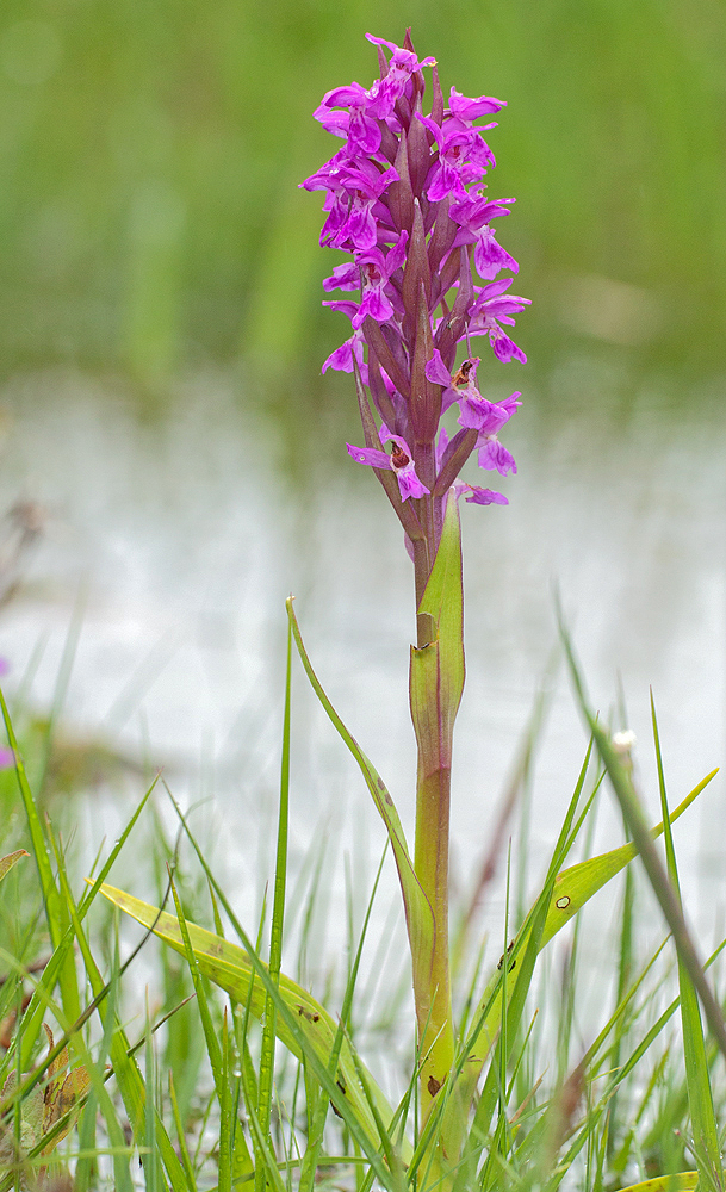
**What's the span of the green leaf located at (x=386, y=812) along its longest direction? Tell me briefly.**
Roughly 79 mm.

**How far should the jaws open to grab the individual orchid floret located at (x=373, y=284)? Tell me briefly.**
I'd estimate 14 mm.

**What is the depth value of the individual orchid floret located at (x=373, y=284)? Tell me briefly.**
About 361 mm.

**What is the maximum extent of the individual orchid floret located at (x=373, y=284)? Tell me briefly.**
It's 23 mm long.

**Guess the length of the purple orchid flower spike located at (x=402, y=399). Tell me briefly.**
Best guess, 238 mm.

